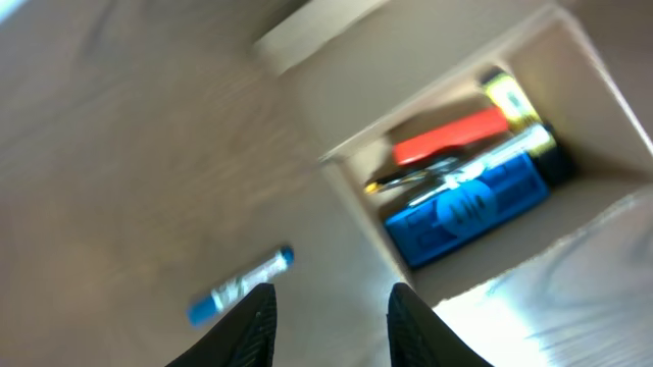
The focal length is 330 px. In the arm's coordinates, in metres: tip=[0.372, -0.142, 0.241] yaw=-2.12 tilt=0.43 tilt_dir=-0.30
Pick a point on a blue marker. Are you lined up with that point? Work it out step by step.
Blue marker: at (225, 295)
Spot straight below the gripper: (354, 207)
Error right in the picture: about -0.138 m
Error up in the picture: about -0.097 m
Picture right, in the arm's axes = (cos(yaw), sin(yaw)) = (cos(-2.12), sin(-2.12)) = (-0.522, -0.853)
Picture up, in the arm's axes = (-sin(yaw), cos(yaw)) = (0.853, -0.522)
Move = error right * picture right + error up * picture up = -0.138 * (-0.522, -0.853) + (-0.097) * (0.853, -0.522) = (-0.011, 0.168) m
New position = tip + move = (0.372, -0.142) + (-0.011, 0.168) = (0.361, 0.026) m
Distance to move = sqrt((-0.011)^2 + 0.168^2) = 0.168 m
Lined up (within 0.02 m)? 0.168 >= 0.02, so no
